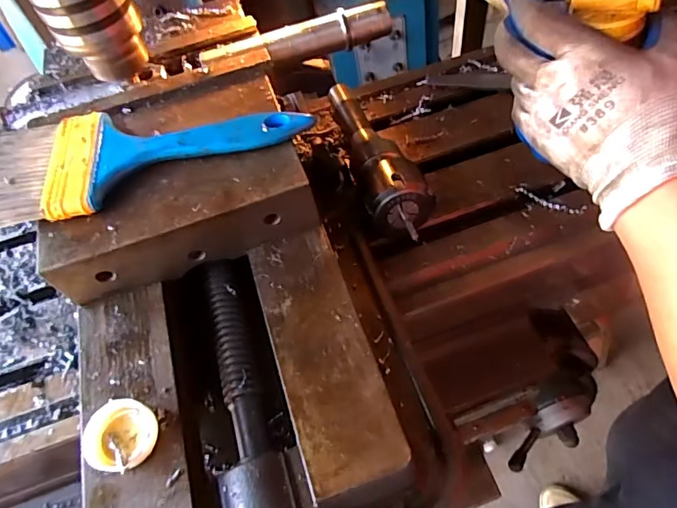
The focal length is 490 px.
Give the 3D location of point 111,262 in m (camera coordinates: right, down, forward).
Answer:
(-0.124, 0.005, 0.276)

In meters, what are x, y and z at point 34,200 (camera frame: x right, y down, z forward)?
(-0.166, -0.029, 0.278)

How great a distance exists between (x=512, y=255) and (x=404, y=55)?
0.56 metres

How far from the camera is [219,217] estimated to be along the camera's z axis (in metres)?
0.28

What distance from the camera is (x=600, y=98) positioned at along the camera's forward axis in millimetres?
276

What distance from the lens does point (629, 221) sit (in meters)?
0.29

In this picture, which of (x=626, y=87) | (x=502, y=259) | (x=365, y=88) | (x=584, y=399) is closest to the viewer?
(x=626, y=87)

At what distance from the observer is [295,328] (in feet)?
0.89

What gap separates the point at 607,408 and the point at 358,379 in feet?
4.08

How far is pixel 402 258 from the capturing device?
0.37 meters

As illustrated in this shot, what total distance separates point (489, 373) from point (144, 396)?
0.27 meters

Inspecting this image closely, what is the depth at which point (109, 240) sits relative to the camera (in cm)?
27.0

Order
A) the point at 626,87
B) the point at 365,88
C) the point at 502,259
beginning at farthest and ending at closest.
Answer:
the point at 365,88 → the point at 502,259 → the point at 626,87

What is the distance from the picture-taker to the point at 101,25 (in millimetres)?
290

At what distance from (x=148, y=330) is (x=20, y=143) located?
139 mm

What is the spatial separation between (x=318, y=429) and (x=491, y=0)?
156.7cm

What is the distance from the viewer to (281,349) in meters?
0.27

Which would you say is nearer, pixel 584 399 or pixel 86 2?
pixel 86 2

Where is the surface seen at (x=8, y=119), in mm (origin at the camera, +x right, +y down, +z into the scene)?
(-216, -89, 336)

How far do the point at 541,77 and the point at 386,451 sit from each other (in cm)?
24.0

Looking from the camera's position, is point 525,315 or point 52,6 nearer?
point 52,6

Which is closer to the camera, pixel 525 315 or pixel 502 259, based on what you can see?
pixel 502 259

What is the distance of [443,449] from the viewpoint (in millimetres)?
281
